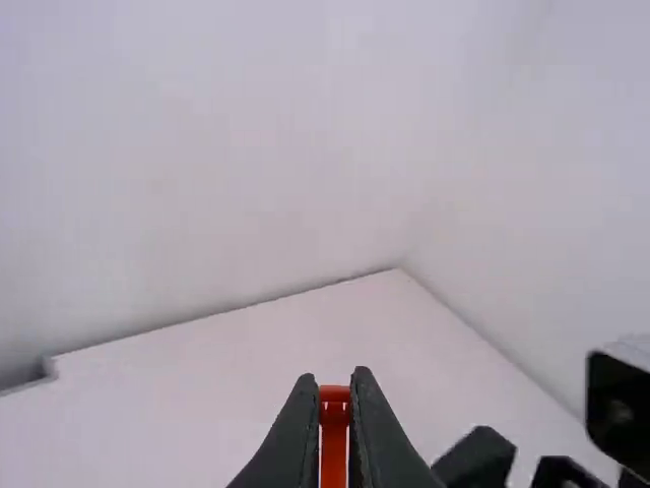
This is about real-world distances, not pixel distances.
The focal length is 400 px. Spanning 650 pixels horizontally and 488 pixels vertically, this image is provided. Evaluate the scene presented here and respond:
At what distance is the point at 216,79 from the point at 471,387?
2.164ft

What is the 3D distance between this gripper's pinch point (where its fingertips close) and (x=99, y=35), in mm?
340

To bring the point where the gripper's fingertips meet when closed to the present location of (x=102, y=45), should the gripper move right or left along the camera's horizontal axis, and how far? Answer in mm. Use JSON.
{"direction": "left", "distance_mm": 182}

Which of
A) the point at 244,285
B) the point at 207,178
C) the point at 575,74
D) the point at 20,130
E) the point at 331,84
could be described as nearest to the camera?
the point at 20,130

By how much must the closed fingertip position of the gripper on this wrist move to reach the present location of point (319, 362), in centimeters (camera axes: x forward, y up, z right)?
(51.1, -14.0, -2.3)

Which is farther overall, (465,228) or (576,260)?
(465,228)

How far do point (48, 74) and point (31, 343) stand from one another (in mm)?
287

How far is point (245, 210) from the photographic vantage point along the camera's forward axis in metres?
0.527

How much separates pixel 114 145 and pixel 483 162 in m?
0.738

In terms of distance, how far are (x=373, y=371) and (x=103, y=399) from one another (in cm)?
38.7

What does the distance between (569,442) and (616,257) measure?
35.3cm

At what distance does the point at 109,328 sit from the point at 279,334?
9.36 inches

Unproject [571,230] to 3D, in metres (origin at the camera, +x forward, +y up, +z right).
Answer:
(0.778, 0.035, 0.469)

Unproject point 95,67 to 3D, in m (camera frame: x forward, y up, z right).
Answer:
(0.314, 0.144, -0.190)

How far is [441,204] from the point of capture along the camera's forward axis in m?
0.942

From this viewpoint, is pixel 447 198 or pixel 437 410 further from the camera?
pixel 447 198

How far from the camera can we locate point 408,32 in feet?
1.750

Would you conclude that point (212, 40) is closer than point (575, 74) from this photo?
Yes

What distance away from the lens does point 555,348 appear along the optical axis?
81.8cm

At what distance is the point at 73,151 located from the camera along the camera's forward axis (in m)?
0.338

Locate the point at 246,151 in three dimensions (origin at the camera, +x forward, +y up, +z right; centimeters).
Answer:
(46.9, 11.3, -10.4)

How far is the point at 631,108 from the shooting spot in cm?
69.6

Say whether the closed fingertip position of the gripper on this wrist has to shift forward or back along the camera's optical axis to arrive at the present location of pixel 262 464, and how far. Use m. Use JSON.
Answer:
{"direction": "back", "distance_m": 0.039}

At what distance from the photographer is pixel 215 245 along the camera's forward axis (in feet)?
1.728

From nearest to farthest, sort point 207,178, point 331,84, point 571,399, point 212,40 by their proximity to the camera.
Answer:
point 212,40 → point 207,178 → point 331,84 → point 571,399

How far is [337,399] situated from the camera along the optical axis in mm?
84

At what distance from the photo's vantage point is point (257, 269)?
622 mm
